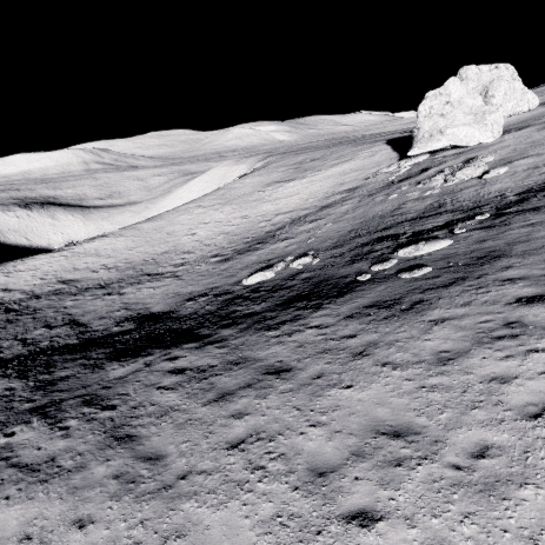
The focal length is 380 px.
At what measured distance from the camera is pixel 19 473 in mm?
9821

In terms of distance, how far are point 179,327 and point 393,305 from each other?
10.2 meters

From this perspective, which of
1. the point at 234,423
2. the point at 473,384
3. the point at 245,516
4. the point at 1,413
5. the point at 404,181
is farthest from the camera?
the point at 404,181

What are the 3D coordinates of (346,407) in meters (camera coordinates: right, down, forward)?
(1.66, 3.13, 8.81)

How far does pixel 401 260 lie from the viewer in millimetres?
16569

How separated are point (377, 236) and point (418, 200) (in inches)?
226

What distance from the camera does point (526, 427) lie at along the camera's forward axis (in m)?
7.11

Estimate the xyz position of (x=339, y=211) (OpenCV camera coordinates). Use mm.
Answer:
(5332, -4970, 31907)

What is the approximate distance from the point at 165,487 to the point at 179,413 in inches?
104

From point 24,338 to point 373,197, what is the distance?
1090 inches

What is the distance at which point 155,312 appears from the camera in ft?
73.1

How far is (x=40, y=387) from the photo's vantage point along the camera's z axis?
15060 millimetres

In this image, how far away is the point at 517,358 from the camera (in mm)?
8706

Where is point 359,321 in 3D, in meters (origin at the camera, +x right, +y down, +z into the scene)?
(2.71, 1.60, 12.32)

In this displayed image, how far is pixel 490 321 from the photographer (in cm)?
1018

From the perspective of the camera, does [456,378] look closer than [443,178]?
Yes

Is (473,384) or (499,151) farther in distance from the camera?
(499,151)

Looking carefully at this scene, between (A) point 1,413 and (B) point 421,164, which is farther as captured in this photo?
(B) point 421,164

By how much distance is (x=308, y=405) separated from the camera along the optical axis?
924cm

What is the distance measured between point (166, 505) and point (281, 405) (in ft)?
11.4

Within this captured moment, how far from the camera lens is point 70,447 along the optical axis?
410 inches

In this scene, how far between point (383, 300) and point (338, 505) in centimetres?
769

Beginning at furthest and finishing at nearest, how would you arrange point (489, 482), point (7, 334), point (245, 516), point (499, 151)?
point (499, 151), point (7, 334), point (245, 516), point (489, 482)
